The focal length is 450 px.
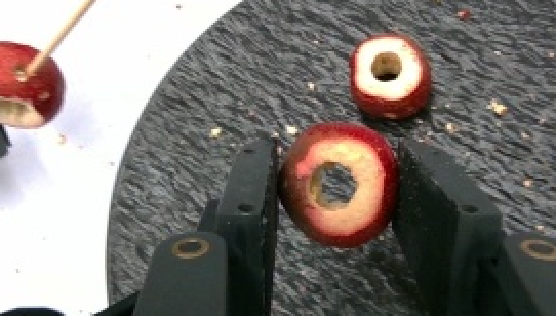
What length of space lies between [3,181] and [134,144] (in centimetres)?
10.0

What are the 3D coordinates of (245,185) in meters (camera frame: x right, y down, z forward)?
(-0.006, 0.005, 0.082)

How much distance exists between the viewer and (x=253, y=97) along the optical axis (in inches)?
7.39

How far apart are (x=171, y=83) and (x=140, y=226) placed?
6.1 cm

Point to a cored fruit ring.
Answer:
[337,183]

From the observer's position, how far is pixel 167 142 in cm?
18.9

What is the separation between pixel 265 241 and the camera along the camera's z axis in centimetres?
7.6

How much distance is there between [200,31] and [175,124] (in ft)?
0.21

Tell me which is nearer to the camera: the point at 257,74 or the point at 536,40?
the point at 536,40

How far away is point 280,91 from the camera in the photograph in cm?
18.6

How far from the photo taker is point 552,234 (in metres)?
0.14

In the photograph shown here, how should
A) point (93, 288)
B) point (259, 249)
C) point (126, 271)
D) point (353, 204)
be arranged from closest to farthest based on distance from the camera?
point (259, 249), point (353, 204), point (126, 271), point (93, 288)

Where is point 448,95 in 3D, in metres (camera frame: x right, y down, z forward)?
(0.063, -0.023, 0.162)

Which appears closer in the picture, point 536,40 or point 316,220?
point 316,220

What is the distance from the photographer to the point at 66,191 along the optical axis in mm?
223

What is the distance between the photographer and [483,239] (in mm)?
70

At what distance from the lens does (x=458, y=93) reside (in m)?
0.16

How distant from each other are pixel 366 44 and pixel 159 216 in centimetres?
10.4
